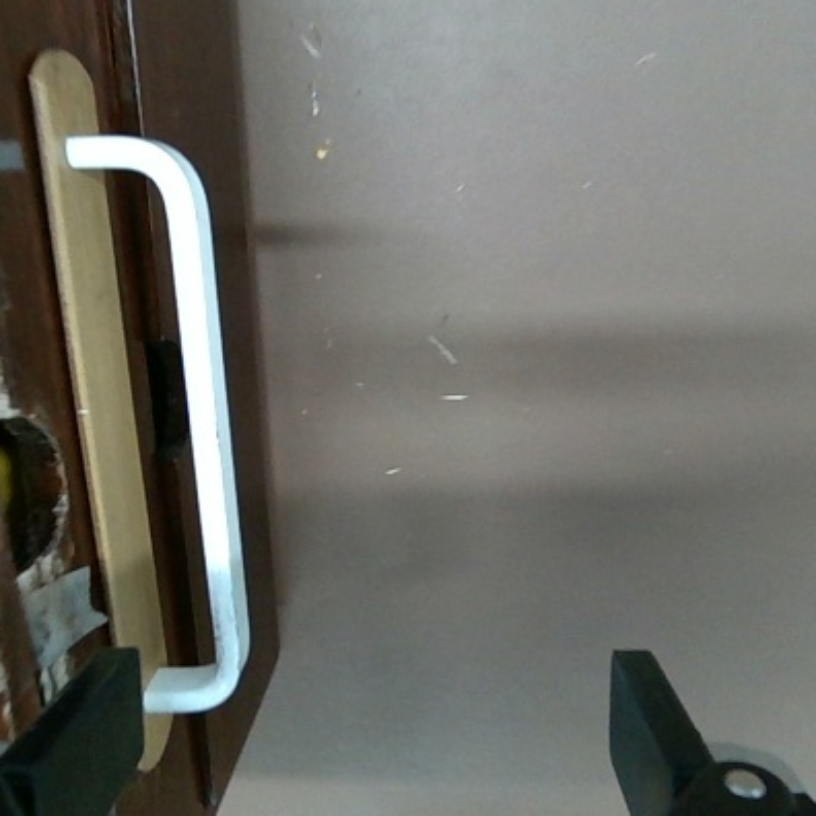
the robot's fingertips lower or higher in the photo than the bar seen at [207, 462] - lower
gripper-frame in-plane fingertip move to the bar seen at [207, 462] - left 50 millimetres; up 31 millimetres
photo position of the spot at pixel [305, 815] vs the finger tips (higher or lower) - lower
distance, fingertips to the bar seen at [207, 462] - 83 millimetres
